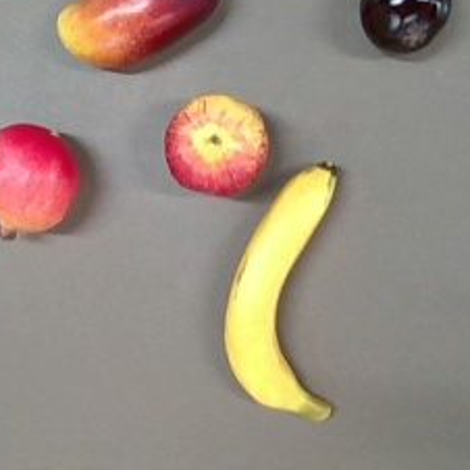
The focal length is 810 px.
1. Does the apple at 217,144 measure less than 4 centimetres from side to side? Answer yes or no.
no
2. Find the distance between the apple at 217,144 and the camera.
55.5 centimetres
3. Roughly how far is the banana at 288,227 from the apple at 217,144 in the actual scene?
8.0 centimetres
